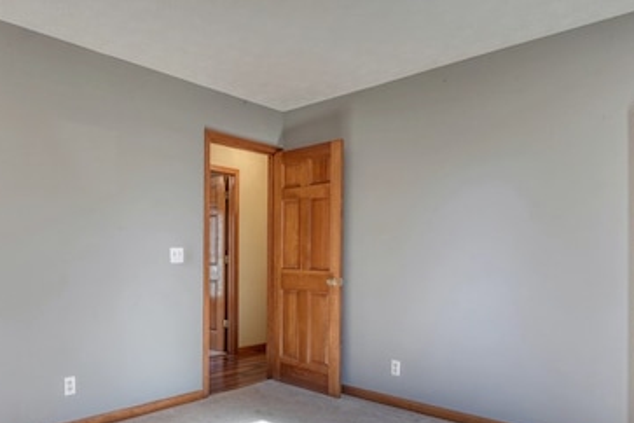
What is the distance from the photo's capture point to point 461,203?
137 inches

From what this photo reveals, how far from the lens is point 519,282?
10.5 ft

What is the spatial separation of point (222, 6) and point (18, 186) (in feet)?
5.06

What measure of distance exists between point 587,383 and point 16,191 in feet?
11.4

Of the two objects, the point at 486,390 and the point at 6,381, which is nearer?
the point at 6,381

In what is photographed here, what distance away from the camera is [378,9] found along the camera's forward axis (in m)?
2.76

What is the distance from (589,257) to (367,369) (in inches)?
67.9

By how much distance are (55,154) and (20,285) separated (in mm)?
820

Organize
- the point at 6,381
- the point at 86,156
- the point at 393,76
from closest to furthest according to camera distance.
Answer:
1. the point at 6,381
2. the point at 86,156
3. the point at 393,76

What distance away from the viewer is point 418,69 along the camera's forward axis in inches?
144

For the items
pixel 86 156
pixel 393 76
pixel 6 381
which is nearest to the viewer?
pixel 6 381

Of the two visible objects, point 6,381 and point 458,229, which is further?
point 458,229

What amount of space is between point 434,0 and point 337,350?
249 cm

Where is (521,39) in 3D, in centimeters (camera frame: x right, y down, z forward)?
(120, -101, 324)

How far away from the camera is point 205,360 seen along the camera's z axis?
374 cm

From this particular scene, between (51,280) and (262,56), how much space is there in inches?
76.9

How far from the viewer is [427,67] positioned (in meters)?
3.65

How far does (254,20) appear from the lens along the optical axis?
2814mm

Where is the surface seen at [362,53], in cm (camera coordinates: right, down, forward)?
(27, -100, 334)

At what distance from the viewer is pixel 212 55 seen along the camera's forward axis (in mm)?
3278

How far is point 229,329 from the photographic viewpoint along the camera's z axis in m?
5.43

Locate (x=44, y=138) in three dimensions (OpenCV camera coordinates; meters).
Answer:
(-1.65, -0.43, 2.89)

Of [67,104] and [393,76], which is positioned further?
[393,76]
